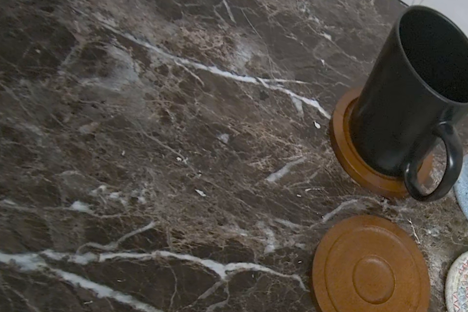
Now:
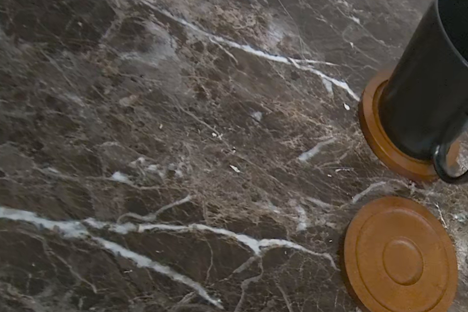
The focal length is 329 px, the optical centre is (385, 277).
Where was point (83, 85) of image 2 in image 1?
[41, 113]
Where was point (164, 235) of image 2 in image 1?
[126, 263]
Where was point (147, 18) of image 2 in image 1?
[109, 43]
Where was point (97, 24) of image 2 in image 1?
[56, 50]
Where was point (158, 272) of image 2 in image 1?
[119, 302]
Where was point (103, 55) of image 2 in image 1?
[62, 82]
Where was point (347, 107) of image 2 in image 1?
[317, 125]
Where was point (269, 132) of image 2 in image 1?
[237, 154]
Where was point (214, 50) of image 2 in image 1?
[179, 73]
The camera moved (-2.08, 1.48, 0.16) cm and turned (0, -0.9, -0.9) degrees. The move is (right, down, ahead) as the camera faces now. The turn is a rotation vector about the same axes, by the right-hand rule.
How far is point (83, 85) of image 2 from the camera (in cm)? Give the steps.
In image 1: (41, 113)
Lens distortion: small, but non-square pixels can throw off triangulation
Depth ≈ 21.4 cm
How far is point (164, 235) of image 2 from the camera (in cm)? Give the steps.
In image 1: (126, 263)
Lens distortion: small
Without the rotation = (126, 263) rotated by (0, 0.9, 0.9) degrees = (135, 259)
Shift in x = 135 − 164 = -29 px
Pixels from centre = 135 − 385 = -250 px
Depth = (focal length × move right − pixels from centre × move ahead) / shift = (329 × (-2.08) − (-250) × 0.16) / (-29) = (-684.32 − (-40)) / (-29) = -644.32 / (-29) = 22.2 cm
